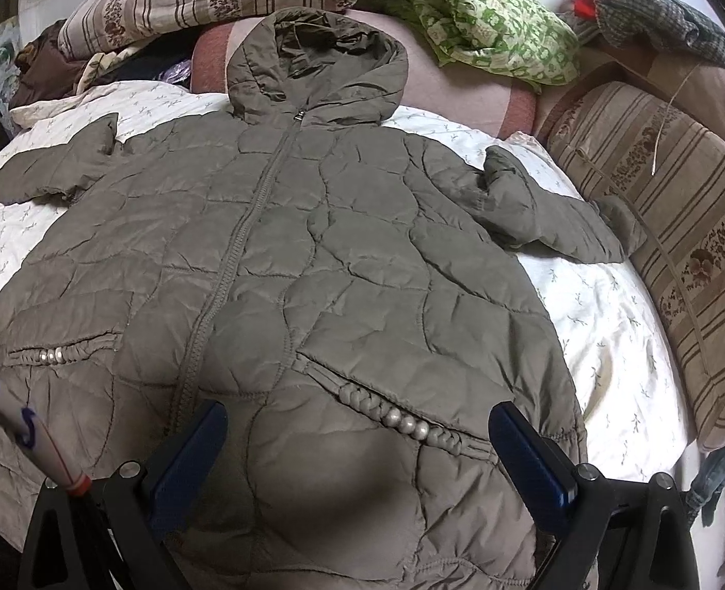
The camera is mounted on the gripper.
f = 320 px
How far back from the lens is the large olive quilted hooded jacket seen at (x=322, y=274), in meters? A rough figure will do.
About 0.23m.
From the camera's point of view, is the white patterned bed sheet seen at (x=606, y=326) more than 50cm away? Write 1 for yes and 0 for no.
0
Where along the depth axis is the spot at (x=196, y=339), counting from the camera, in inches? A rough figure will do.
About 7in.
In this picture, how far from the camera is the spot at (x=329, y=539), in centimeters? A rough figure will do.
About 12cm.
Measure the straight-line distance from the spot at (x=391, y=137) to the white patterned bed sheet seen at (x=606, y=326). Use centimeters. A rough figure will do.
About 38cm.
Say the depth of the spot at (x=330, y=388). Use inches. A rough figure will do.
About 7in.
